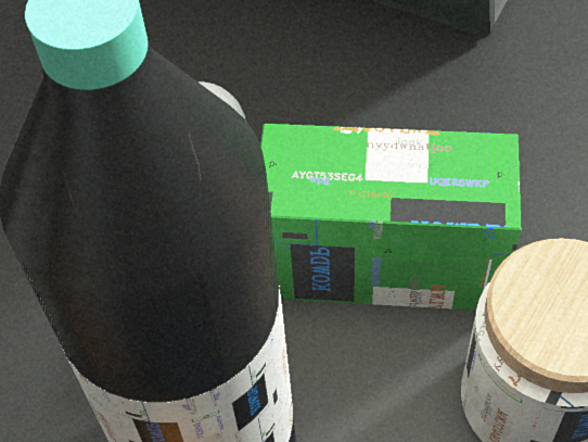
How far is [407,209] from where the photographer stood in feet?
1.691

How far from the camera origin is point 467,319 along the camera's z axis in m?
0.573

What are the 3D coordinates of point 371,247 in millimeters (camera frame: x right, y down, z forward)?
(39, 13, 531)

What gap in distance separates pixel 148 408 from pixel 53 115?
136 mm

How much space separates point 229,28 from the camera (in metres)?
0.702

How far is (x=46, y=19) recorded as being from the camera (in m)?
0.278

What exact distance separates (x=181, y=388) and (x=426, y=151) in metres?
0.213

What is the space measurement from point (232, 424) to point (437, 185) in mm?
173

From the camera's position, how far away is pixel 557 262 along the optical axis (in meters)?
0.473

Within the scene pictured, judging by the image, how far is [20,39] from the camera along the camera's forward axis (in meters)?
0.705

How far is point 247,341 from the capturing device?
0.379 meters

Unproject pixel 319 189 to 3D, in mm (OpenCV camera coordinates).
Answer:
(13, -16, 524)

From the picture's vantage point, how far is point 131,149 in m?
0.299

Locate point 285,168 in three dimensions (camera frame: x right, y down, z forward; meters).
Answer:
(-0.004, -0.026, 0.532)

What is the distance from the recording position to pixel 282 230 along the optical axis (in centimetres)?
52.6

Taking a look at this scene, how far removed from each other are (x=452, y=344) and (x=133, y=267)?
287 millimetres

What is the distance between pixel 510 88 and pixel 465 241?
179 millimetres
